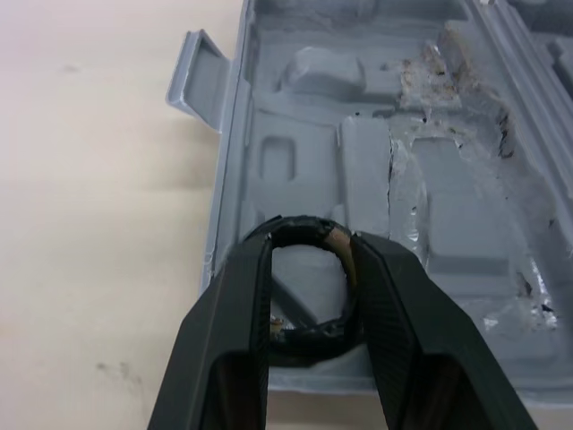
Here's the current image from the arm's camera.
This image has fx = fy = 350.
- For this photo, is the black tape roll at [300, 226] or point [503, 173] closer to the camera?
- The black tape roll at [300, 226] sits closer.
